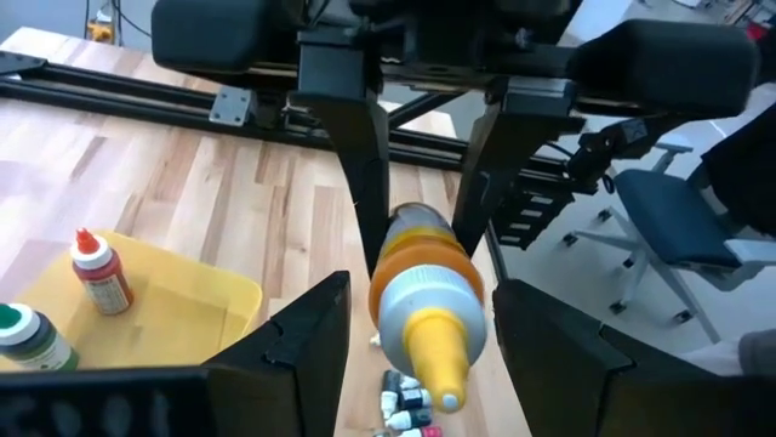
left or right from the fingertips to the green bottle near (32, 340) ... left
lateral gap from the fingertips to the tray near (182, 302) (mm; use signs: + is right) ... -242
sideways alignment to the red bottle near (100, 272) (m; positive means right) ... -0.274
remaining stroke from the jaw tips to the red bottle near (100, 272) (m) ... 0.216
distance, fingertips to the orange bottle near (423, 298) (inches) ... 0.6
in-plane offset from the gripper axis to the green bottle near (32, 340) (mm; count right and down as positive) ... -290, 134
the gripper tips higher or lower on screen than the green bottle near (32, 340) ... higher
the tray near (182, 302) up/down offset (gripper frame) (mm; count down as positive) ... 175
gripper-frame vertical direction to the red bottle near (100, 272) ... down
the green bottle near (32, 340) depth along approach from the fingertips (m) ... 0.155
